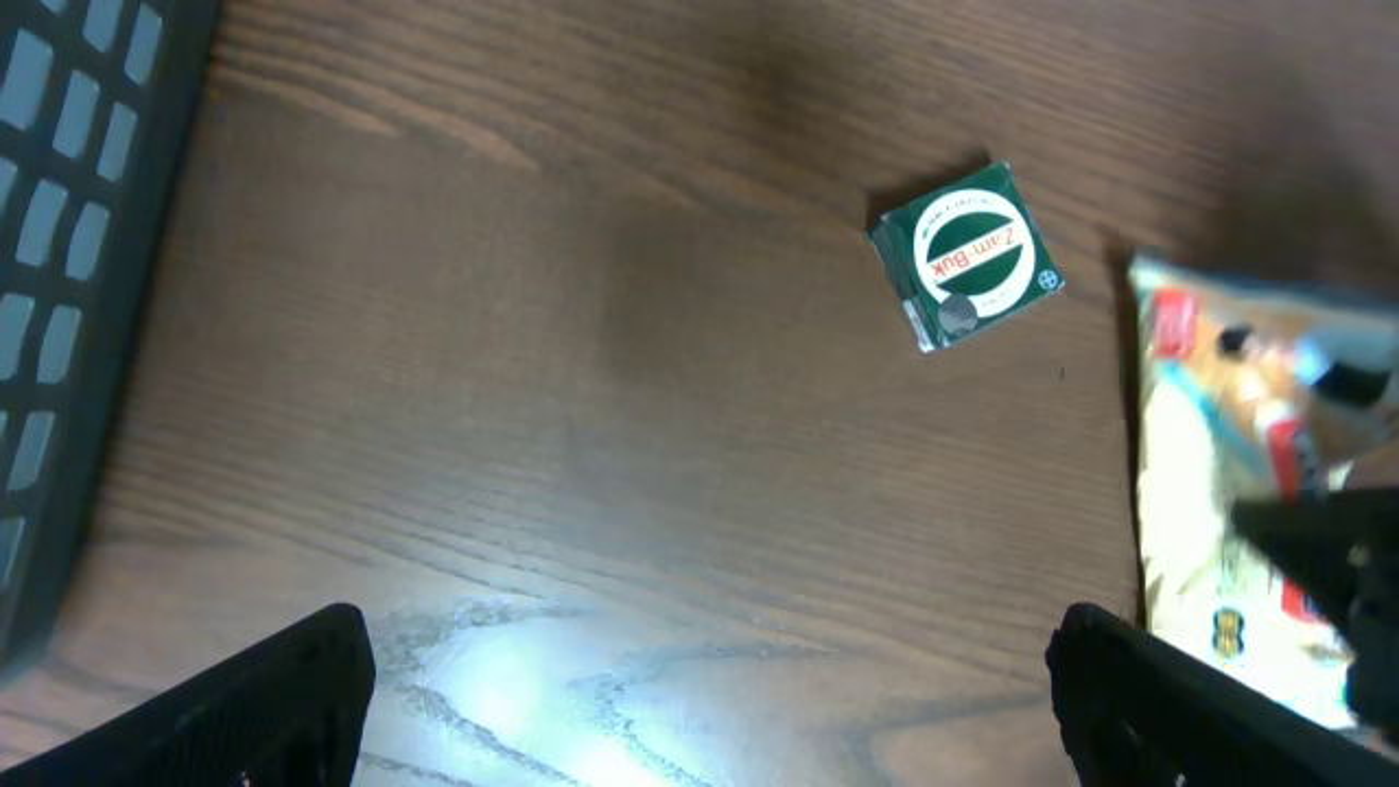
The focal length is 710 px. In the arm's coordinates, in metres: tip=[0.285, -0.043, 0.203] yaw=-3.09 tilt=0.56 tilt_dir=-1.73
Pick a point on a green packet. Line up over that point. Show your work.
Green packet: at (969, 265)
Going straight down, the gripper lands at: (637, 517)
Gap right in the image ≈ 0.140 m
Gap up in the image ≈ 0.110 m
Image right, in the arm's axes = (cos(yaw), sin(yaw)) = (cos(-3.09), sin(-3.09)) = (-0.999, -0.052)
Image up, in the arm's axes = (-sin(yaw), cos(yaw)) = (0.052, -0.999)
Move = gap right × image right + gap up × image up = 0.140 × (-0.999, -0.052) + 0.110 × (0.052, -0.999) = (-0.134, -0.117) m
Goal = tip + move = (0.285, -0.043) + (-0.134, -0.117) = (0.151, -0.160) m
Distance to move = √((-0.134)² + (-0.117)²) = 0.178 m
Lined up before moving (within 0.02 m)? 0.178 ≥ 0.02, so no
